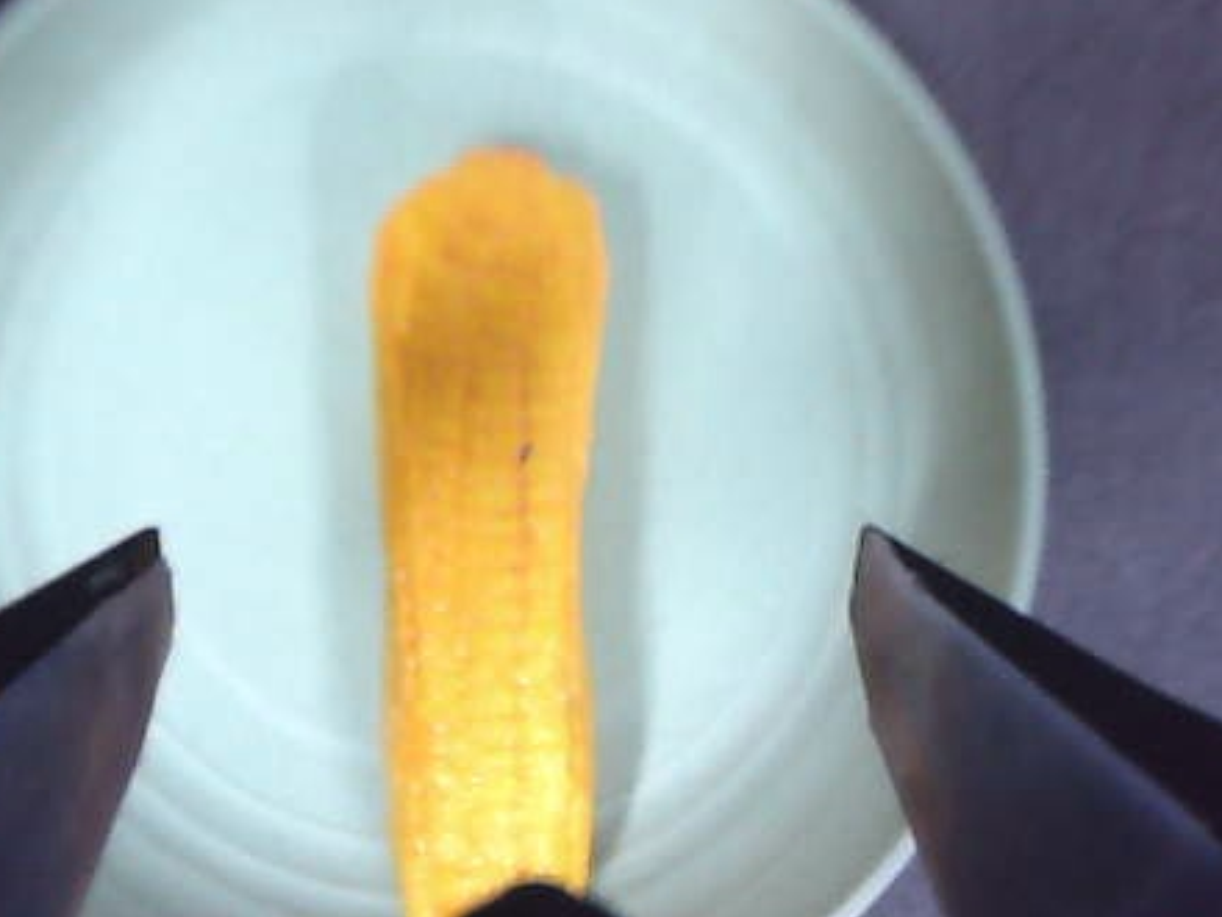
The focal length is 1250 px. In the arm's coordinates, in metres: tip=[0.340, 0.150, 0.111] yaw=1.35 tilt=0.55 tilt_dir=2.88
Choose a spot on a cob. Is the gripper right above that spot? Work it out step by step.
Cob: pixel (490, 532)
Going straight down, the gripper lands at: (503, 555)
Gap right in the image ≈ -0.002 m
Gap up in the image ≈ 0.004 m
Image right, in the arm's axes = (cos(yaw), sin(yaw)) = (cos(1.35), sin(1.35)) = (0.219, 0.976)
Image up, in the arm's axes = (-sin(yaw), cos(yaw)) = (-0.976, 0.219)
Move = gap right * image right + gap up * image up = -0.002 * (0.219, 0.976) + 0.004 * (-0.976, 0.219) = (-0.004, -0.001) m
Target = tip + move = (0.340, 0.150) + (-0.004, -0.001) = (0.336, 0.149) m
Distance to move = sqrt((-0.004)^2 + (-0.001)^2) = 0.004 m
Lined up (within 0.02 m)? 0.004 < 0.02, so yes
